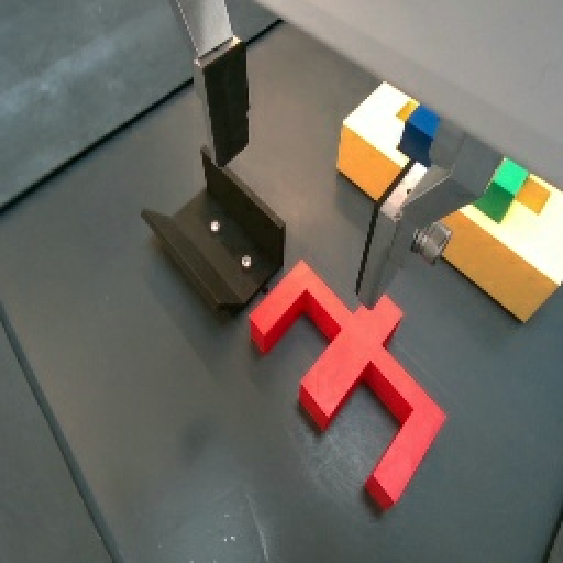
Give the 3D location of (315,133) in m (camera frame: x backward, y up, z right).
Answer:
(-0.445, 0.144, 0.052)

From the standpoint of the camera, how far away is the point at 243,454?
0.28m

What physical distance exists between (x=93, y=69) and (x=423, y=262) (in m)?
0.43

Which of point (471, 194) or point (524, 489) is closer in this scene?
point (471, 194)

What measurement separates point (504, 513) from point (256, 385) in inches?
8.14

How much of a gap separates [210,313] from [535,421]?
29.5cm

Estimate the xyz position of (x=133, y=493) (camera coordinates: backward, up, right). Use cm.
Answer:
(-26.7, -12.5, -11.2)

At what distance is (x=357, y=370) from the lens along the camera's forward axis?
27.7cm

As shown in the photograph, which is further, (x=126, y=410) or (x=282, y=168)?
(x=282, y=168)

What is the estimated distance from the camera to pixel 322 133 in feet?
1.46

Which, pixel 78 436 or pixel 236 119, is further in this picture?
pixel 78 436

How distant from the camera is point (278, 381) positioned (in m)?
0.30

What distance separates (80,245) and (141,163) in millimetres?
106

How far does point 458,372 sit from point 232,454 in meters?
0.21

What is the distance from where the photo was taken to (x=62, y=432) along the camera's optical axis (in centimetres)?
28.8

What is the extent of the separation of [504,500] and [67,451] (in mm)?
351

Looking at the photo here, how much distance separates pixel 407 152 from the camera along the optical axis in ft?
1.14

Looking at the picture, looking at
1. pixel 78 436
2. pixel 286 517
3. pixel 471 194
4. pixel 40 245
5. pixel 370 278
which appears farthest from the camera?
pixel 40 245

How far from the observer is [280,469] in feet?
0.90

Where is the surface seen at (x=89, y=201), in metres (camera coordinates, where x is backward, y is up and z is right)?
(-0.398, 0.070, -0.217)

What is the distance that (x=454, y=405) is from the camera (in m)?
0.29

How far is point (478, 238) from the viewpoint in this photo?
31.7 cm

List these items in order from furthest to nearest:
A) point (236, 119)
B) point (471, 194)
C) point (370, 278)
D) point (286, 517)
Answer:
point (286, 517)
point (236, 119)
point (370, 278)
point (471, 194)
